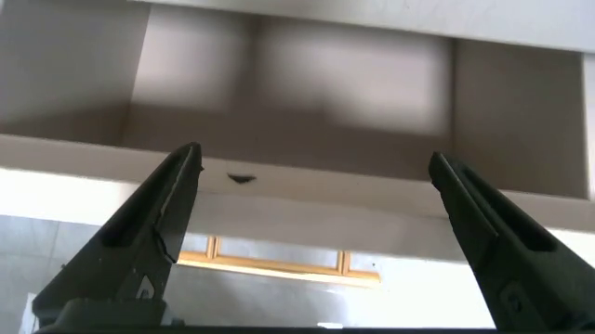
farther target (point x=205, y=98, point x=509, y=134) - Point x=205, y=98.
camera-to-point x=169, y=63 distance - 30.5 cm.
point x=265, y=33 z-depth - 31.0 cm.
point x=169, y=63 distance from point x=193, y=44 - 3.1 cm.
